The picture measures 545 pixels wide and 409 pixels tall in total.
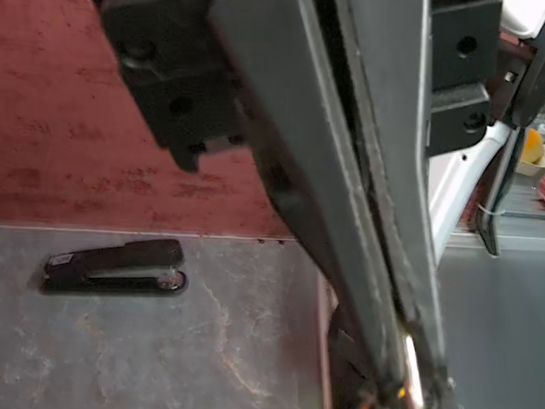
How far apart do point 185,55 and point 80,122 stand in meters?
0.665

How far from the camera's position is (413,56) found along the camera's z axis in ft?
0.328

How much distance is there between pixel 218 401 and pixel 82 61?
0.420 meters

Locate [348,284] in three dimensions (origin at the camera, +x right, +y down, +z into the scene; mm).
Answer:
(14, 13, 92)

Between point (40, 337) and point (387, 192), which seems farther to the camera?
point (40, 337)

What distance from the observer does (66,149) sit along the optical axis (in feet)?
2.529

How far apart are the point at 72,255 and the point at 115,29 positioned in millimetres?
591

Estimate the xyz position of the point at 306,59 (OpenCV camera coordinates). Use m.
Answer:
(0.007, -0.028, 0.102)

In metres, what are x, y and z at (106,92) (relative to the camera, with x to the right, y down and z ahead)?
(-0.204, -0.141, 0.722)

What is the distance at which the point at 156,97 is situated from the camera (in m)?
0.139

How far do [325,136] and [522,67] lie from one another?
0.334m

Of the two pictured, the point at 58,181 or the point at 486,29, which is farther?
the point at 58,181

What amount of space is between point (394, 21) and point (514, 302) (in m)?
0.697

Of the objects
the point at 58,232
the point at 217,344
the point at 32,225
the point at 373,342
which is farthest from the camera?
the point at 32,225

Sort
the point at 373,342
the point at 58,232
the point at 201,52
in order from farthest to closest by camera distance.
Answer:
the point at 58,232
the point at 201,52
the point at 373,342

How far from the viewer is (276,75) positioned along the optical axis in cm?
10.3

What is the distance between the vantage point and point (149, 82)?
0.431ft

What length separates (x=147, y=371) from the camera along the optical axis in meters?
0.603

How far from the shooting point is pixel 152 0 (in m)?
0.115

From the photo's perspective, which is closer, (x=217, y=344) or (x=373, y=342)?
(x=373, y=342)

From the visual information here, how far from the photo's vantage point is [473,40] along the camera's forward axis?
137 millimetres

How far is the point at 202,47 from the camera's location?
0.122 meters

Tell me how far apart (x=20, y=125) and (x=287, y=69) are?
2.381ft
